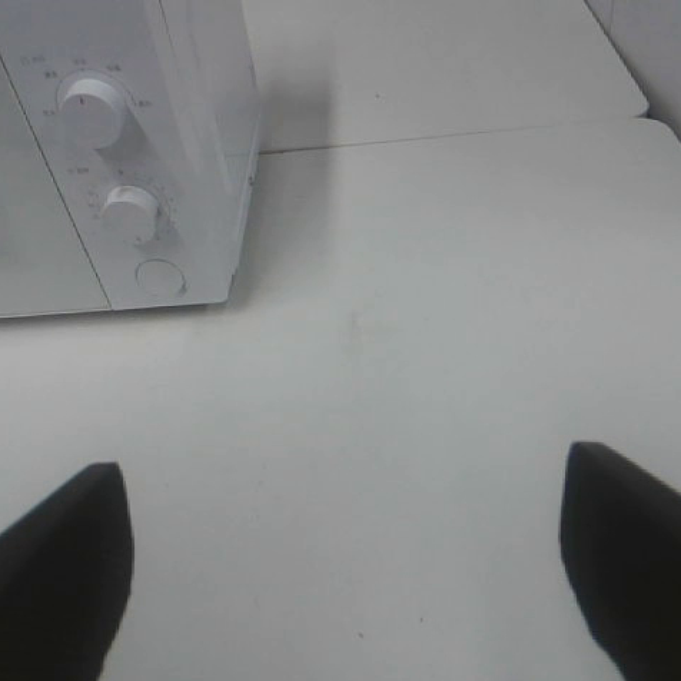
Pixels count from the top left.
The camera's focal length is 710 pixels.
- the round button @ (92,103) width, estimated: 0.039 meters
- camera range to the round button @ (92,103): 0.416 meters
